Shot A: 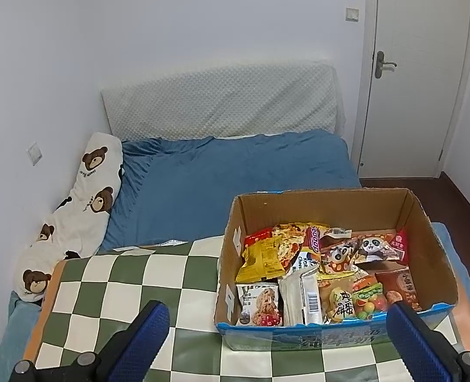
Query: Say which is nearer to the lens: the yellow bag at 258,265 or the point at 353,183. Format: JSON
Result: {"value": "yellow bag at 258,265"}
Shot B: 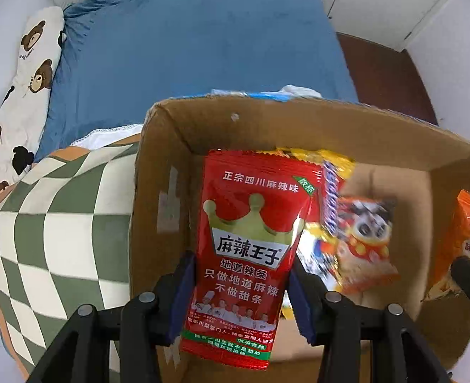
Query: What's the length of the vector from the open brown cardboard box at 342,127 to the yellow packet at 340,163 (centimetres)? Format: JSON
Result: {"value_cm": 5.1}
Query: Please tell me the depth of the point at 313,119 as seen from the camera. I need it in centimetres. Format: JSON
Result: {"value_cm": 13.4}
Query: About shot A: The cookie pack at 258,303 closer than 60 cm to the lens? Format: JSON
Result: {"value": true}
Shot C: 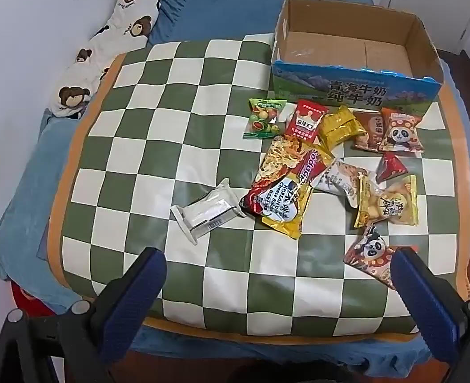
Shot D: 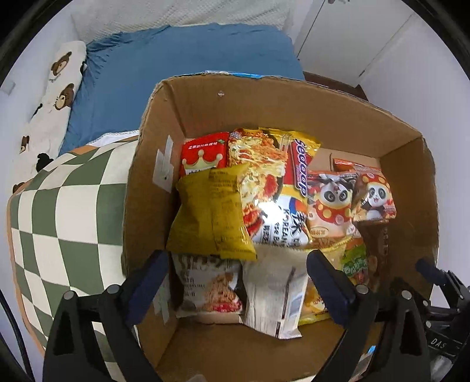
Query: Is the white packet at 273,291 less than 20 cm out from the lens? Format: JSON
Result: {"value": true}
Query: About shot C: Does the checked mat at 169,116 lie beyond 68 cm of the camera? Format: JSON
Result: {"value": false}
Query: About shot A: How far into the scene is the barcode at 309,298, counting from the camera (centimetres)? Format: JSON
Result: {"value_cm": 33.2}
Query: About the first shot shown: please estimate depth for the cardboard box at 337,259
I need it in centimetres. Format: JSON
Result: {"value_cm": 41.7}
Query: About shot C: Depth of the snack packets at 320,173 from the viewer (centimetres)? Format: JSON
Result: {"value_cm": 44.0}
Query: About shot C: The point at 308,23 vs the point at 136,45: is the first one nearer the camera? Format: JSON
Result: {"value": true}
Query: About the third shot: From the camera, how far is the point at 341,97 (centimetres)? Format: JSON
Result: {"value_cm": 44.6}
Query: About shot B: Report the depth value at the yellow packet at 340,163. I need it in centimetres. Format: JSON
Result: {"value_cm": 18.2}
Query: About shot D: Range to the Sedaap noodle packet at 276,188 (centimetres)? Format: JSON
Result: {"value_cm": 16.9}
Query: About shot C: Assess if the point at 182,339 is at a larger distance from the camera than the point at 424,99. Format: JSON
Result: {"value": true}
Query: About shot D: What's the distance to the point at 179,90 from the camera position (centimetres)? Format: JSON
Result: {"value_cm": 12.6}
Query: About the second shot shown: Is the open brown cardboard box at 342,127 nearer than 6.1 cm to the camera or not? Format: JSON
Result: {"value": false}
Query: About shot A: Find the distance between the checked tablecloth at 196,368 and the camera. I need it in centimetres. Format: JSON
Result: {"value_cm": 32.7}
